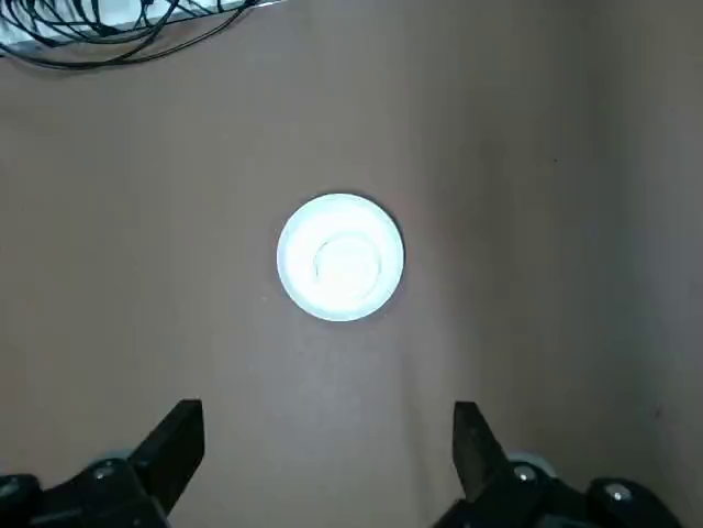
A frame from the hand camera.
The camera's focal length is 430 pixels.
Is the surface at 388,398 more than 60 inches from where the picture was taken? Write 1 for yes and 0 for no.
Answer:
0
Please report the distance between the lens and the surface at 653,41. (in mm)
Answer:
It's roughly 584 millimetres from the lens.
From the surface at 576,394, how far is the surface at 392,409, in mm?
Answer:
It's about 269 millimetres.
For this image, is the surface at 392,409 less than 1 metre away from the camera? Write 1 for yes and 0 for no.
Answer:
1
